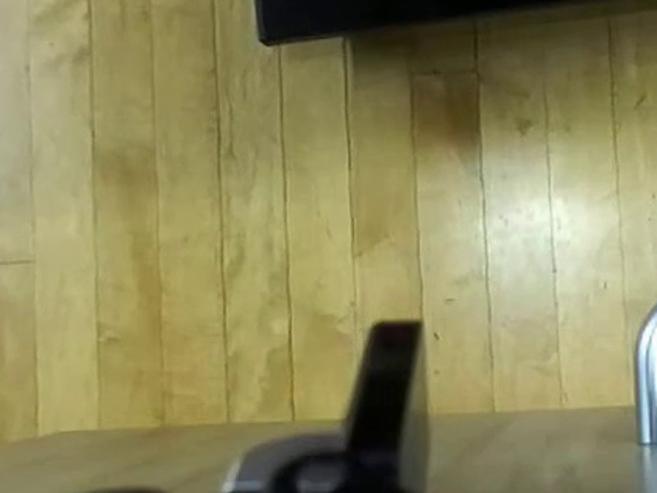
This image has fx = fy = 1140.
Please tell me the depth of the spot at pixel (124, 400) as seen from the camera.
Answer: Looks like 1.047m.
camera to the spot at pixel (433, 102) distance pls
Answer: I'd estimate 0.986m.
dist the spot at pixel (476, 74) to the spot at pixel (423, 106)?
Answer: Looks like 0.054m.
